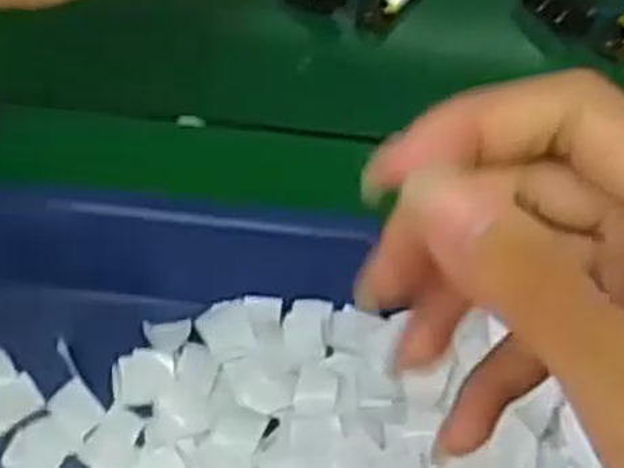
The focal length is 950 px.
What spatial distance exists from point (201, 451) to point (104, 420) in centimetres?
3.8

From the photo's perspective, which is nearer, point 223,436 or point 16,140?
point 223,436

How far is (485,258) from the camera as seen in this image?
191mm

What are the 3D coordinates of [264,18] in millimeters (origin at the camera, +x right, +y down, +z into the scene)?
(-26, -118, 519)

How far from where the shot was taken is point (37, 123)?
0.48 m

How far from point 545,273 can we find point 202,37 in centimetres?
36.3

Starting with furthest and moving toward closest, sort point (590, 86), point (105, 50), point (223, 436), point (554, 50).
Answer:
point (105, 50), point (554, 50), point (223, 436), point (590, 86)

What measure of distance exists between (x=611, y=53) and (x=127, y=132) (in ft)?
0.81

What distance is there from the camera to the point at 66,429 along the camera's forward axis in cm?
34.3

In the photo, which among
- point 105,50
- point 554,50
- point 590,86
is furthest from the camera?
point 105,50

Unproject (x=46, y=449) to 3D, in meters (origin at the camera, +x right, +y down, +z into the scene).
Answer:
(-0.096, 0.078, 0.339)

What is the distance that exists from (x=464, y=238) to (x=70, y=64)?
359mm

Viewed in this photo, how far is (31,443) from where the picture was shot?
1.116ft

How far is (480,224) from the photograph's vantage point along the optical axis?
19.0cm

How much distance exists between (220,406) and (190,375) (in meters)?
0.02

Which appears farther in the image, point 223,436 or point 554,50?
point 554,50

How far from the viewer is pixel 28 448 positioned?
33.9 centimetres

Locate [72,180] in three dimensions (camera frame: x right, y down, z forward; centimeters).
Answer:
(-12.5, -2.8, 49.2)

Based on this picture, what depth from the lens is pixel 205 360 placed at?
0.35 m

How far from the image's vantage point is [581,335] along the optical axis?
188 millimetres

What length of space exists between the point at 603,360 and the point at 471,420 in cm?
5.9

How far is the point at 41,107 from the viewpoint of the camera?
496 mm

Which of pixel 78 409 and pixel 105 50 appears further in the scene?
pixel 105 50
